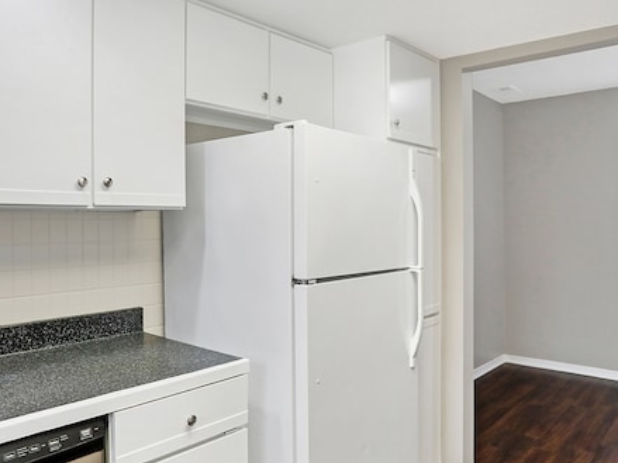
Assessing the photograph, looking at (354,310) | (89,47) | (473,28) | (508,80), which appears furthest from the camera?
(508,80)

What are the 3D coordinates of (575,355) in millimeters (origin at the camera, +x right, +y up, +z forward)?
(2442, -1138, 4839)

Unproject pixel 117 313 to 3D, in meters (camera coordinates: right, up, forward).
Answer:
(-0.77, -0.33, 2.10)

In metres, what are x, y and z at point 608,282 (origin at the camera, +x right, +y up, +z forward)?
(2.64, -0.45, 4.65)

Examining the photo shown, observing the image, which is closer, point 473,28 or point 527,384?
point 473,28

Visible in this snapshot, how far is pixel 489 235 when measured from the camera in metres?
4.91

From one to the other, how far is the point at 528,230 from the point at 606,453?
2.31m

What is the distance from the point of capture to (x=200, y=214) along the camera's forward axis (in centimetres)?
209

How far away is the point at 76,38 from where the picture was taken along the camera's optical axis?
5.37ft

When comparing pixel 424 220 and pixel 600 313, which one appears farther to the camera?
pixel 600 313

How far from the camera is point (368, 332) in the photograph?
2040 millimetres

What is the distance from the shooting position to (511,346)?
17.1 feet

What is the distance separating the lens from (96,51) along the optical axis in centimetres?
168

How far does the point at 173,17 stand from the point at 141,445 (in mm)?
1443

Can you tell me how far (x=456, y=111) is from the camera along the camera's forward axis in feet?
9.27

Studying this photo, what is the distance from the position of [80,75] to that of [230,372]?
1.05 metres

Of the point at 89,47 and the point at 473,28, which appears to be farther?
the point at 473,28

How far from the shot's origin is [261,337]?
189 cm

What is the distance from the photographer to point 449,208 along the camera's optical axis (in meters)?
2.84

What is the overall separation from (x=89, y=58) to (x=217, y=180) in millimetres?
617

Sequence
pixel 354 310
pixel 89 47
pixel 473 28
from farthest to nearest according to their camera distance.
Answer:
pixel 473 28 → pixel 354 310 → pixel 89 47

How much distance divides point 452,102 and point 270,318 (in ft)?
5.49

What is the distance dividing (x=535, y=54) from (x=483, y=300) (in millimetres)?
2712
